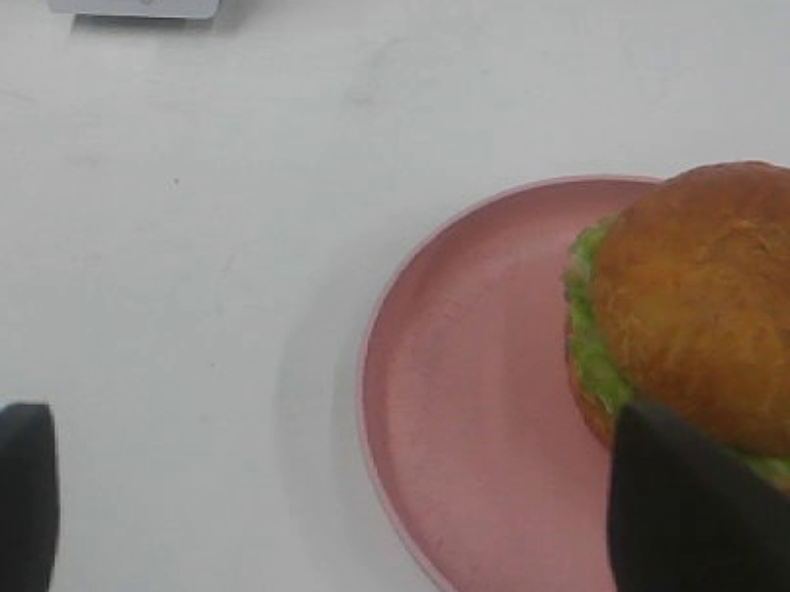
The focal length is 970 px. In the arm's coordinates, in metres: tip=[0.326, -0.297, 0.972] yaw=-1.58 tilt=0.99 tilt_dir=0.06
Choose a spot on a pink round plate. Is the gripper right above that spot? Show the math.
Pink round plate: pixel (464, 411)
Where the gripper would land: below the picture
Offset right in the picture: about 0.032 m
Offset up in the picture: about 0.114 m
Picture right, in the arm's axes = (cos(yaw), sin(yaw)) = (cos(-1.58), sin(-1.58)) = (-0.009, -1.000)
Picture up, in the arm's axes = (-sin(yaw), cos(yaw)) = (1.000, -0.009)
Move = offset right * picture right + offset up * picture up = 0.032 * (-0.009, -1.000) + 0.114 * (1.000, -0.009) = (0.114, -0.033) m
New position = tip + move = (0.326, -0.297) + (0.114, -0.033) = (0.440, -0.330) m
Distance to move = sqrt(0.114^2 + (-0.033)^2) = 0.119 m
Lined up (within 0.02 m)? 0.119 >= 0.02, so no
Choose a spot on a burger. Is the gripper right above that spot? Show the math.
Burger: pixel (747, 309)
Where the gripper would land: below the picture
Offset right in the picture: about 0.118 m
Offset up in the picture: about 0.109 m
Picture right, in the arm's axes = (cos(yaw), sin(yaw)) = (cos(-1.58), sin(-1.58)) = (-0.009, -1.000)
Picture up, in the arm's axes = (-sin(yaw), cos(yaw)) = (1.000, -0.009)
Move = offset right * picture right + offset up * picture up = 0.118 * (-0.009, -1.000) + 0.109 * (1.000, -0.009) = (0.108, -0.119) m
New position = tip + move = (0.326, -0.297) + (0.108, -0.119) = (0.434, -0.416) m
Distance to move = sqrt(0.108^2 + (-0.119)^2) = 0.161 m
Lined up (within 0.02 m)? 0.161 >= 0.02, so no
